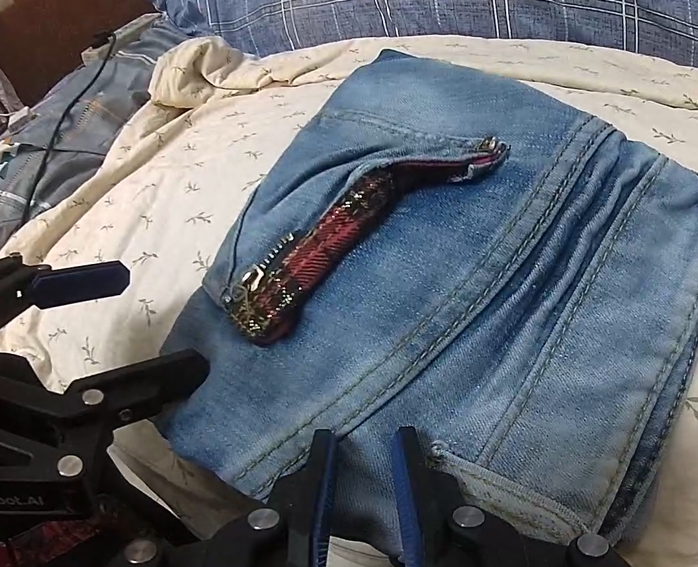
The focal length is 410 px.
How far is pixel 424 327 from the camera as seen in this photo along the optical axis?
115mm

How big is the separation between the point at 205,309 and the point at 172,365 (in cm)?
2.8

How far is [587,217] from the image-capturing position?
0.381ft

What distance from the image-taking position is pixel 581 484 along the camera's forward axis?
0.275ft

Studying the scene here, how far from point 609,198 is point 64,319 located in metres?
0.35

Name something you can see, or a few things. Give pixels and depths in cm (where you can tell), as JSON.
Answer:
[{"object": "folded light-blue jeans", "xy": [485, 277], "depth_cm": 11.5}, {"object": "black cable", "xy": [56, 132]}]

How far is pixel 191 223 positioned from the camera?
27.4 centimetres

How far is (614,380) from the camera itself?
0.09 metres

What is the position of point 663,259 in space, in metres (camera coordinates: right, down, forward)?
(0.102, -0.011, 0.103)

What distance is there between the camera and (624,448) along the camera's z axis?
0.08m

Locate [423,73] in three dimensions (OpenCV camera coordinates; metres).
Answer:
(0.037, -0.110, 0.188)

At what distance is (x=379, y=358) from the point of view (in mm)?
115

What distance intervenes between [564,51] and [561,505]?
1.401ft

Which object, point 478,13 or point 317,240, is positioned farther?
point 478,13

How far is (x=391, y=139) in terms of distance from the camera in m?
0.15

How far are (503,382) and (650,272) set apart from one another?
0.06m

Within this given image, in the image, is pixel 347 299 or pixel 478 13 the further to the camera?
pixel 478 13
